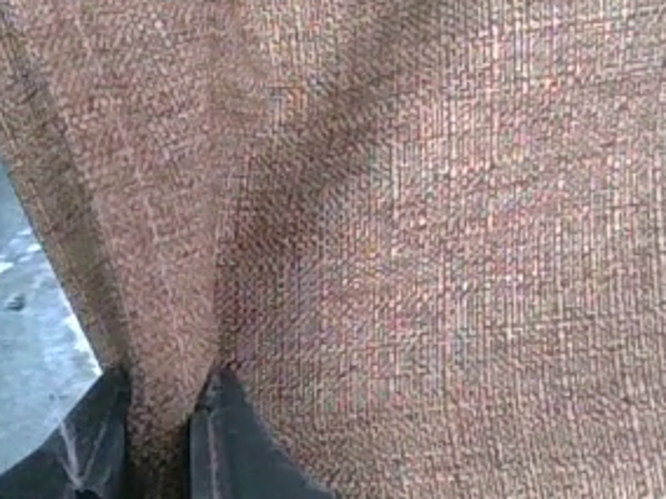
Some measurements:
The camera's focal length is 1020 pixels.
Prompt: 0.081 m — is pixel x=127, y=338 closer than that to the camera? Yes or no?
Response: no

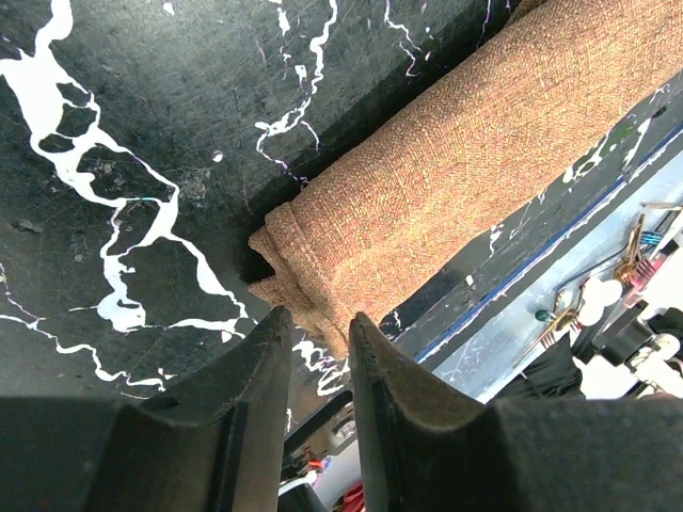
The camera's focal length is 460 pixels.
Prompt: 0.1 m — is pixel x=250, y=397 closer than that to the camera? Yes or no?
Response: yes

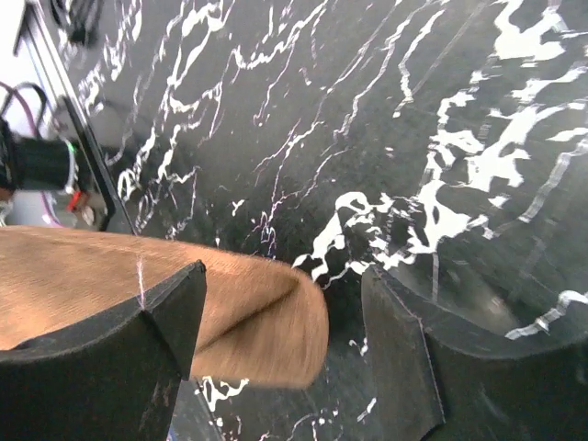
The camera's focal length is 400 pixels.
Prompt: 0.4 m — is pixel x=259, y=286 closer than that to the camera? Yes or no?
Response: yes

